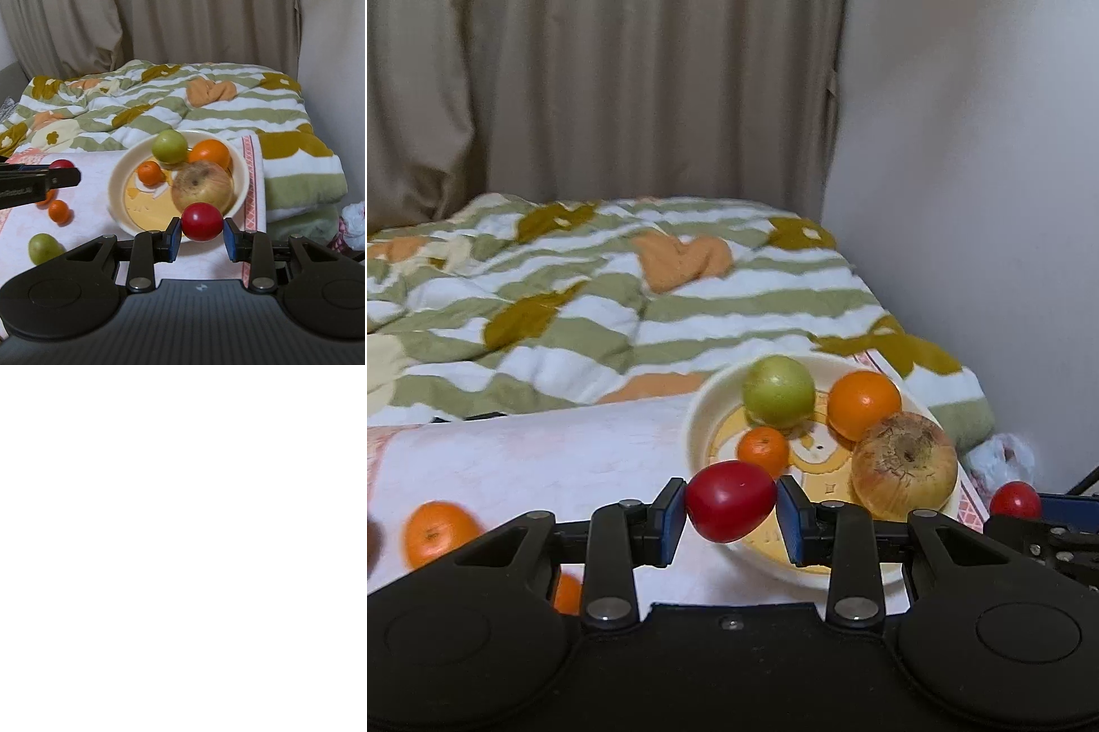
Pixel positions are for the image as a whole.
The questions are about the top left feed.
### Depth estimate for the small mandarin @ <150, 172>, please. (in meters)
about 0.298 m

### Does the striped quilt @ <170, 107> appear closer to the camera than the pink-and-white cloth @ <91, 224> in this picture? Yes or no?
no

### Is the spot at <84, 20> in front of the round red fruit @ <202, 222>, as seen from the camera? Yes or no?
no

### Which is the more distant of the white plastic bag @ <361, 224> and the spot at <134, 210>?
the white plastic bag @ <361, 224>

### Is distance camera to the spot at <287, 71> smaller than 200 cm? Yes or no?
yes

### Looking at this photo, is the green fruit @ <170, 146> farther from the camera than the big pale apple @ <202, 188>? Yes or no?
yes

